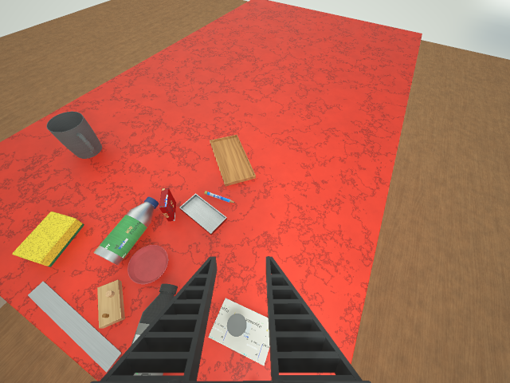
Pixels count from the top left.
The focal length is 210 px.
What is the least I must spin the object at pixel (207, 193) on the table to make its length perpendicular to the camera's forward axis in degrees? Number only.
21

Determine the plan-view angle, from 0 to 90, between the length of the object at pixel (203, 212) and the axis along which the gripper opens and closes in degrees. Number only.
39

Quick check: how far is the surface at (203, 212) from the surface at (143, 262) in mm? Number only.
163

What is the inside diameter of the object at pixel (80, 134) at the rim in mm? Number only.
79

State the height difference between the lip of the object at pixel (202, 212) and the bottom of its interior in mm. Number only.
8

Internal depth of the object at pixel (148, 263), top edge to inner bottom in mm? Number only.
10

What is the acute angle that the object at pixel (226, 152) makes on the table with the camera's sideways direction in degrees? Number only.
70

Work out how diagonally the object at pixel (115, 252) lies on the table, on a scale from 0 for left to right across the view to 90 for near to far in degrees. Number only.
67

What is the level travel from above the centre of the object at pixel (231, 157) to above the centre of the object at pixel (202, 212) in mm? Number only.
188

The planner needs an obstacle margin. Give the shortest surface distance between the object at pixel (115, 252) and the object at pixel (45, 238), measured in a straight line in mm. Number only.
87

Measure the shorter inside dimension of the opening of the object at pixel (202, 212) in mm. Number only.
49

